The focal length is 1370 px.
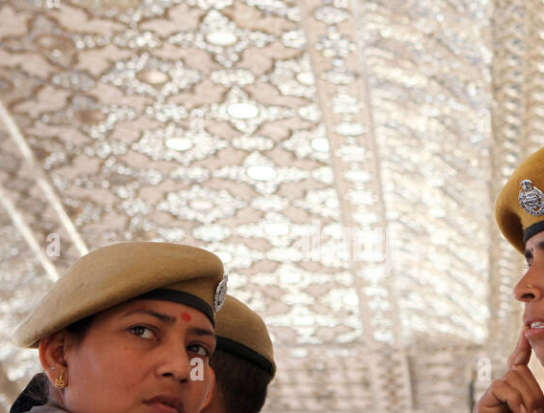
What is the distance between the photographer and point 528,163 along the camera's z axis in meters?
1.74

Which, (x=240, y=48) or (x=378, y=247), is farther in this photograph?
(x=378, y=247)

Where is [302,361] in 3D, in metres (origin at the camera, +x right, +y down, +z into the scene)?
(0.30, 1.53, 13.45)

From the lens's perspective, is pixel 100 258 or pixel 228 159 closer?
pixel 100 258

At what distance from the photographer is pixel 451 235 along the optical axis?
11.5 meters

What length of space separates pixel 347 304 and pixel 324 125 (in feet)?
9.13

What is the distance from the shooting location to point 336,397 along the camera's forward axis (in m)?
14.3

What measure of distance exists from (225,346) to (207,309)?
57 centimetres

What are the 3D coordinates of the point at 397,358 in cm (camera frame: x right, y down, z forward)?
(124, 150, 1340)

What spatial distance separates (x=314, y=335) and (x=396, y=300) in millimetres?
1026

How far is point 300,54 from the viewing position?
935 cm

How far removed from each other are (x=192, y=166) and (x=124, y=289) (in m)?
8.81

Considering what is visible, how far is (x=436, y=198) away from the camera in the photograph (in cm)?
1098

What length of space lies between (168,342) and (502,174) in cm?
856

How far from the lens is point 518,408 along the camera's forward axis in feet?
5.54

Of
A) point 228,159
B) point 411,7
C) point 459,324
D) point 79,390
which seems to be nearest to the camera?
point 79,390

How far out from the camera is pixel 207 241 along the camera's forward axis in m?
11.7

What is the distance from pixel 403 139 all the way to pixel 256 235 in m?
1.87

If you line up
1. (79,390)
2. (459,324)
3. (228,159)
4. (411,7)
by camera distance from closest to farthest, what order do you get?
1. (79,390)
2. (411,7)
3. (228,159)
4. (459,324)

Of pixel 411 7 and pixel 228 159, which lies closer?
pixel 411 7

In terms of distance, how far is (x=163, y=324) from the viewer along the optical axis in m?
1.92

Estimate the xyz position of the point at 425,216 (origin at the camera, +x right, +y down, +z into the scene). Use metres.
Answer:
(1.26, 0.08, 11.23)

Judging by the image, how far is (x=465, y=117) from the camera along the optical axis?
995 cm
